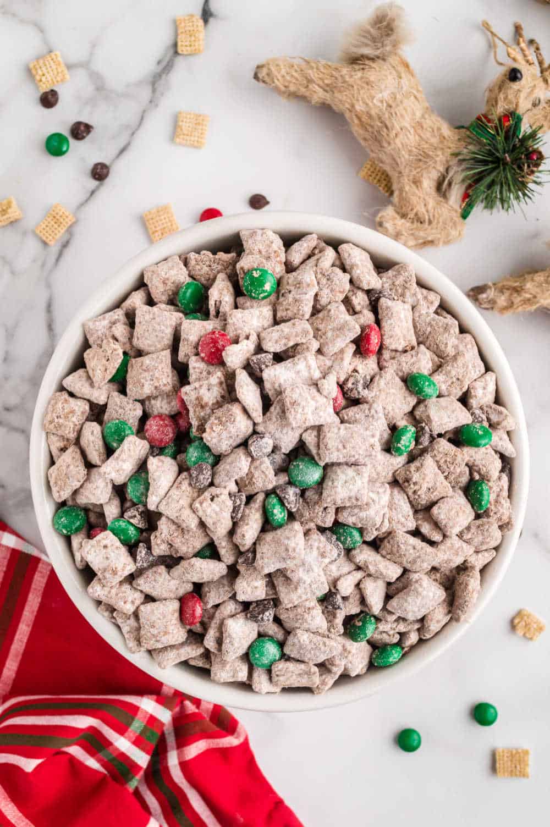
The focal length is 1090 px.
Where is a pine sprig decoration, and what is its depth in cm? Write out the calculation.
Pixel: (500, 164)
Edges: (489, 209), (513, 112)
Size in the image = √((513 − 489)² + (209 − 112)²) = 100 px
Real size ≈ 4.9 cm
Depth = focal length × real size / size in the image = 1090 × 4.9 / 100 = 53.4 cm
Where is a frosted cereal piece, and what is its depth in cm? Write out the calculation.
Pixel: (204, 400)
Edges: (193, 429), (220, 373)
Size in the image = √((220 − 193)² + (429 − 373)²) = 62 px
Real size ≈ 2.6 cm
Depth = focal length × real size / size in the image = 1090 × 2.6 / 62 = 45.7 cm
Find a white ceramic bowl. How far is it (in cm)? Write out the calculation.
Pixel: (225, 241)
Edges: (249, 708), (287, 216)
Size in the image = √((287 − 249)² + (708 − 216)²) = 493 px
Real size ≈ 22.1 cm
Depth = focal length × real size / size in the image = 1090 × 22.1 / 493 = 48.9 cm
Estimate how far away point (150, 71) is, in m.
0.57
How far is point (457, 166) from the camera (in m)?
0.55
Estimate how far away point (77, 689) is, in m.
0.57
